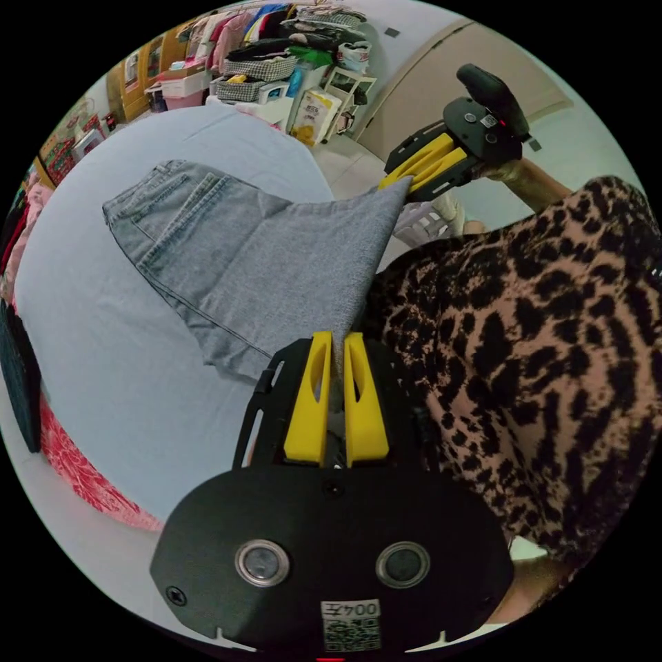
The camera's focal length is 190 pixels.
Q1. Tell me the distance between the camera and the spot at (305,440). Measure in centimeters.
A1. About 6.5 cm

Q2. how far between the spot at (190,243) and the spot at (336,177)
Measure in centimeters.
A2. About 146.4 cm

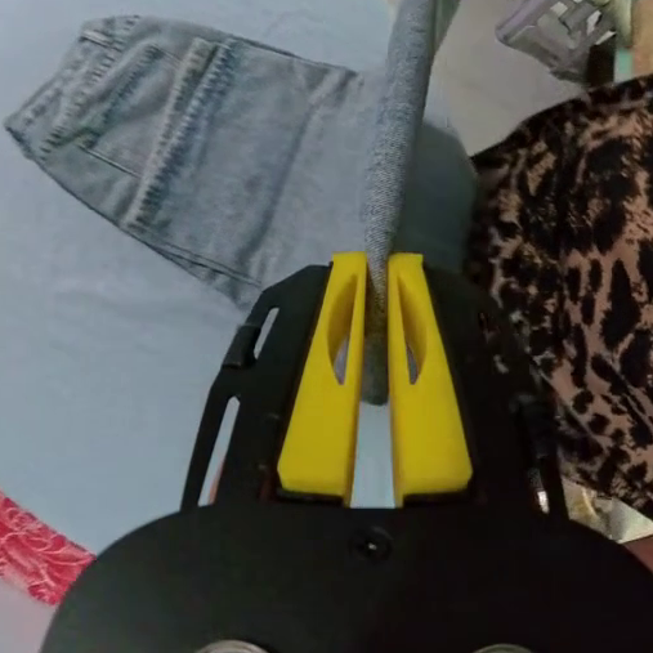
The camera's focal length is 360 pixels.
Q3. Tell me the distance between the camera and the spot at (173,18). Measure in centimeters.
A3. About 33.2 cm

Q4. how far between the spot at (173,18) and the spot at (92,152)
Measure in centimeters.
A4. About 20.2 cm

